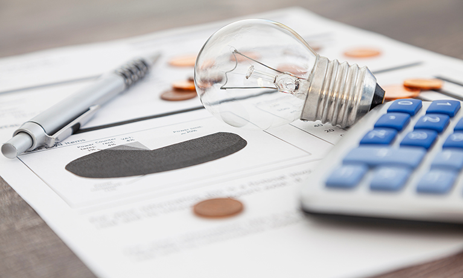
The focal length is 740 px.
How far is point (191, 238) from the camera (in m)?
0.23
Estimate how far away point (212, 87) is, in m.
0.29
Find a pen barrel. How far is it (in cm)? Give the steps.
Position in the image: (79, 103)
Endpoints: (40, 125), (122, 78)
Apparent size = √((122 - 40)² + (125 - 78)²) = 95 px
Physical size ≈ 4.2 cm
Distance = focal length · physical size / apparent size = 740 · 4.2 / 95 = 32.7 cm
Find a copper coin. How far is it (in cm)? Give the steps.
Position in the image: (218, 208)
Endpoints: (193, 209), (242, 206)
Apparent size = √((242 - 193)² + (209 - 206)²) = 49 px
Physical size ≈ 1.6 cm
Distance = focal length · physical size / apparent size = 740 · 1.6 / 49 = 24.2 cm
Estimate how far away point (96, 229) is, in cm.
23.8
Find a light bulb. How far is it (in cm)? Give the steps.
Position in the image: (277, 79)
Endpoints: (196, 63), (383, 99)
Apparent size = √((383 - 196)² + (99 - 63)²) = 190 px
Physical size ≈ 7.6 cm
Distance = focal length · physical size / apparent size = 740 · 7.6 / 190 = 29.6 cm
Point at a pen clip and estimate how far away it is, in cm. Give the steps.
Position in the image: (70, 127)
Endpoints: (45, 145), (100, 106)
Apparent size = √((100 - 45)² + (145 - 106)²) = 67 px
Physical size ≈ 2.8 cm
Distance = focal length · physical size / apparent size = 740 · 2.8 / 67 = 30.9 cm
